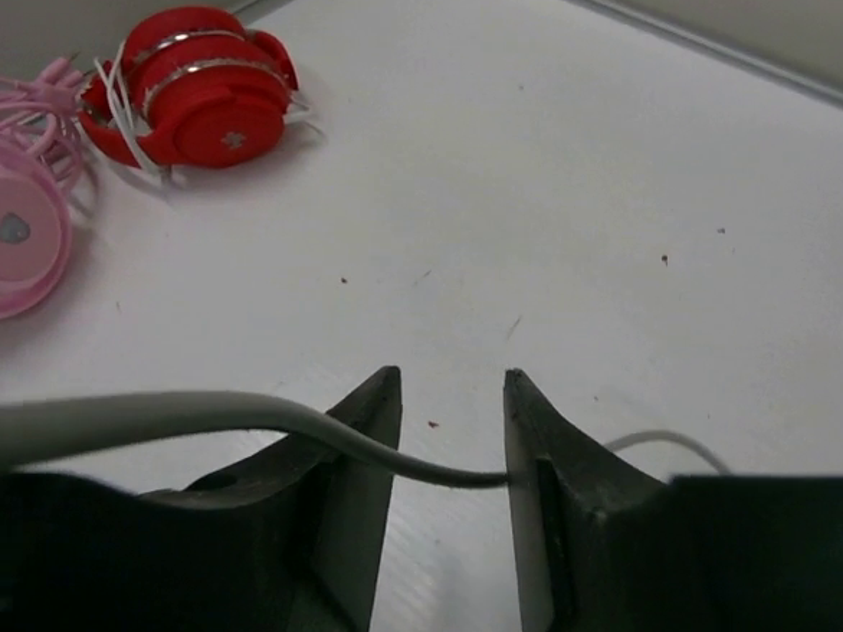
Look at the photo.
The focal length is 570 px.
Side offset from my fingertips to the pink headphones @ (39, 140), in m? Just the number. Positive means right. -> -0.256
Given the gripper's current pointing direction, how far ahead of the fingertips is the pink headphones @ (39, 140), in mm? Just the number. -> 210
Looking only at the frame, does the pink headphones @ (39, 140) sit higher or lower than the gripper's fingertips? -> higher
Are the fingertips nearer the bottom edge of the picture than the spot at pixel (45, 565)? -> no
